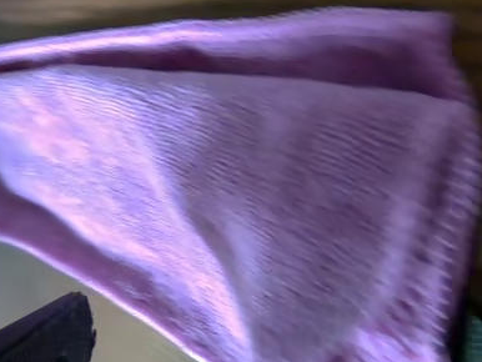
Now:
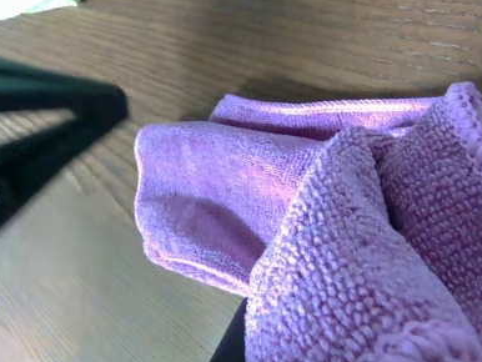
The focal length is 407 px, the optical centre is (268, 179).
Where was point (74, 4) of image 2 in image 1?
out of view
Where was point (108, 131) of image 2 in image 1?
moved
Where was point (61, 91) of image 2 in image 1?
moved
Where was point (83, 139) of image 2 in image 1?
moved
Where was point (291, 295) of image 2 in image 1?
moved
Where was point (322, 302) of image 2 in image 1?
moved
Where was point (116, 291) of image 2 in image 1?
out of view
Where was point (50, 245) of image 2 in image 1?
out of view
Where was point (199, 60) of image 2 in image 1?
out of view
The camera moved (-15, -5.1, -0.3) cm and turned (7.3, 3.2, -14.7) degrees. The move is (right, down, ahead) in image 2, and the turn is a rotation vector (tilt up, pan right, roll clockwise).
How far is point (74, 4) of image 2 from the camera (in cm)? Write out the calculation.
Same point in image 1: out of view, so can't triangulate
Estimated depth ≈ 32.5 cm
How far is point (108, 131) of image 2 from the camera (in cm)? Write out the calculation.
Same point in image 1: it moved, so can't triangulate
Estimated depth ≈ 18.0 cm
